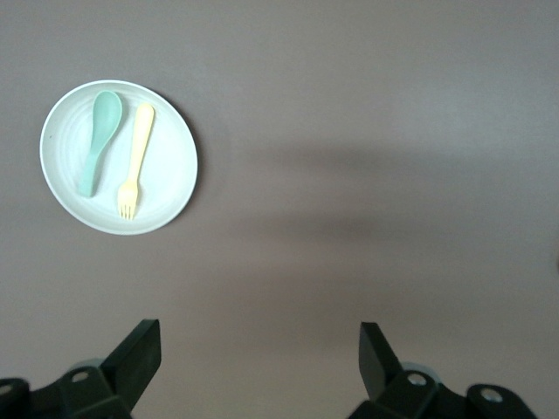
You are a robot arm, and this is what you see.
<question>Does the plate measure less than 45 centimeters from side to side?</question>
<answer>yes</answer>
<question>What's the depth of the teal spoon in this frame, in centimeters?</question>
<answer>42.8 centimeters</answer>
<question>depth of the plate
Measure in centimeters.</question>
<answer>46.5 centimeters</answer>
